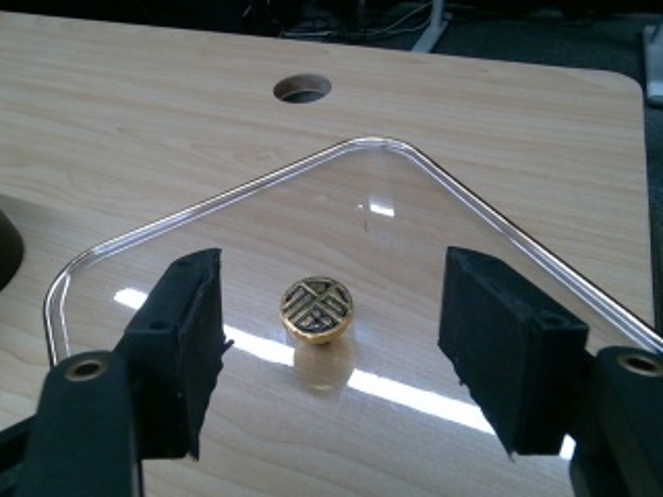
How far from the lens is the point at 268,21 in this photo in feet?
5.962

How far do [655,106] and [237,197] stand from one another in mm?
1650

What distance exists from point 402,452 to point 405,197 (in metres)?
0.154

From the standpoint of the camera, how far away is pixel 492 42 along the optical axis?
180.9 cm

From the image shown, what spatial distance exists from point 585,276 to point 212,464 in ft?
0.666

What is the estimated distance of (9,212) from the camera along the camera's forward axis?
0.966 feet

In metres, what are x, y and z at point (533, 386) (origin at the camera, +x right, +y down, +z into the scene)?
(0.032, 0.022, 0.074)

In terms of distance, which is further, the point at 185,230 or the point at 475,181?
the point at 475,181

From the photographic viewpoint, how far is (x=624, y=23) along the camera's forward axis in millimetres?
1853

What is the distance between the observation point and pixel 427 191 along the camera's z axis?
28.9cm

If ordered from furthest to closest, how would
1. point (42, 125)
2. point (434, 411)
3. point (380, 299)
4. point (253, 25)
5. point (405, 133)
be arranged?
point (253, 25), point (42, 125), point (405, 133), point (380, 299), point (434, 411)

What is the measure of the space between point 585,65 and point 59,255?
1869mm

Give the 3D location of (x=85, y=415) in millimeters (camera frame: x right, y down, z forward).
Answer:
(-31, 21, 54)

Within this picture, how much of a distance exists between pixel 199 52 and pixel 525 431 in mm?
461

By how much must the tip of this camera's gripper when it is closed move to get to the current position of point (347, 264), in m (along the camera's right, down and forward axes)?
(0.009, 0.002, 0.140)

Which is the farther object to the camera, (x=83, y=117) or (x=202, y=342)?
(x=83, y=117)

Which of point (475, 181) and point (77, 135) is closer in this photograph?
point (475, 181)

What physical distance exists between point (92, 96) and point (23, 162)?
0.098 metres

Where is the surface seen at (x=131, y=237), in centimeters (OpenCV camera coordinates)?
(-12.6, -0.7, 27.4)

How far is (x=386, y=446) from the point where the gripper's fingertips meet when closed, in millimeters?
108

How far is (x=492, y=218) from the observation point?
0.270m

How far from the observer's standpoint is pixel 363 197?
288mm

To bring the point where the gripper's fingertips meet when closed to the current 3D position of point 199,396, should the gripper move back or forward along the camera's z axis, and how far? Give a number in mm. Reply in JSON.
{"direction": "back", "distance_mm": 35}

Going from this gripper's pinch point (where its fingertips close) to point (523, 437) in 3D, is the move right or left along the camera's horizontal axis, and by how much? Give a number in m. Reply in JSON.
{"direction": "right", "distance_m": 0.032}

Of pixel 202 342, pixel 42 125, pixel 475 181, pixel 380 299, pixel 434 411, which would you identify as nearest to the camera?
pixel 202 342

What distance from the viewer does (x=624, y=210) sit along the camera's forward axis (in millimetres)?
273

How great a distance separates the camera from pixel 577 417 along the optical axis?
0.241 feet
